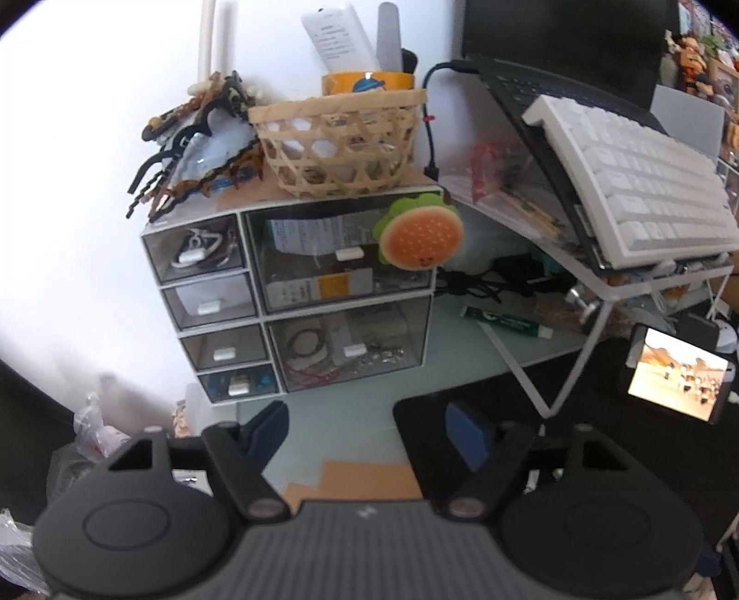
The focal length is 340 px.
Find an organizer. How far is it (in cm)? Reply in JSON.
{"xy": [281, 297], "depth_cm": 25.6}
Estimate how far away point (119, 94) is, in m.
0.218
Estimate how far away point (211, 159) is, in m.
0.215
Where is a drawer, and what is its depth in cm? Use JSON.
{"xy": [383, 338], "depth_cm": 30.6}
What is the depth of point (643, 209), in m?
0.162
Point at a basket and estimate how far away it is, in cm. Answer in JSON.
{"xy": [347, 144], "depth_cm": 17.3}
